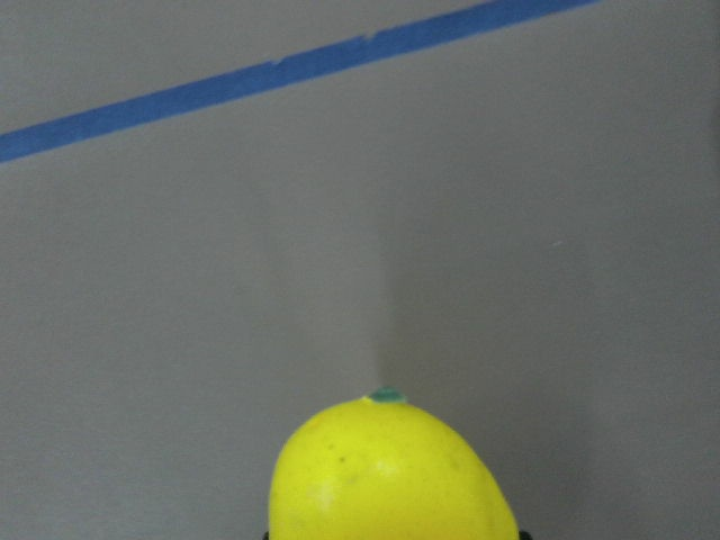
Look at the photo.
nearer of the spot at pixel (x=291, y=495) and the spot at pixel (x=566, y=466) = spot at pixel (x=291, y=495)
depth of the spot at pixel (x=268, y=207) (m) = 0.189
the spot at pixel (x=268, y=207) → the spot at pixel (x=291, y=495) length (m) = 0.098
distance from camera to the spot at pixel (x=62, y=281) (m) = 0.192
